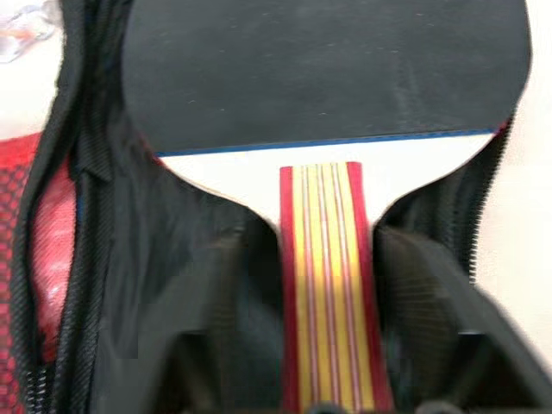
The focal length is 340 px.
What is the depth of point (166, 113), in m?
0.115
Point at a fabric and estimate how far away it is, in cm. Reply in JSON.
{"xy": [334, 362], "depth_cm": 8.0}
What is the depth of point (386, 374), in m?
0.080
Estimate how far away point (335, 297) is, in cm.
8.6
